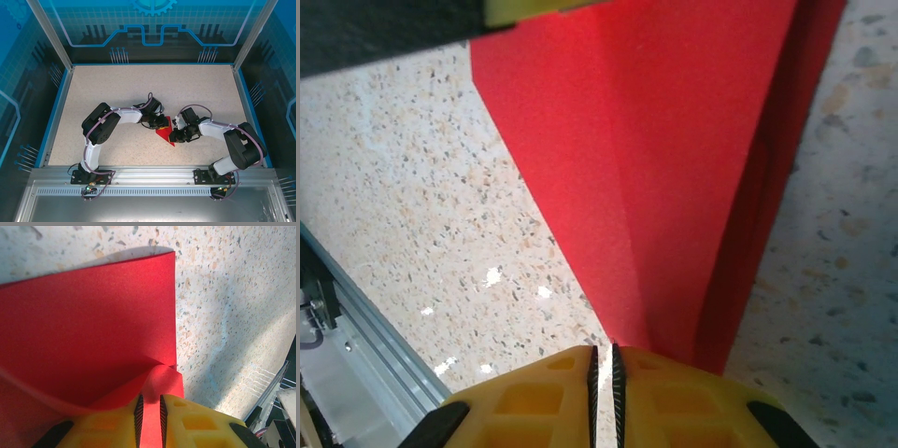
**Question:** In tool terms, how much left/right and up/down until the tool tip points at the paper at (674, 141) in meters? Number only. Use signs: + is right and down.
**Answer:** 0.01, -0.05

**Question:** would 0.02 m of forward travel leave the gripper short of the paper at (674, 141)
**Answer:** Nope

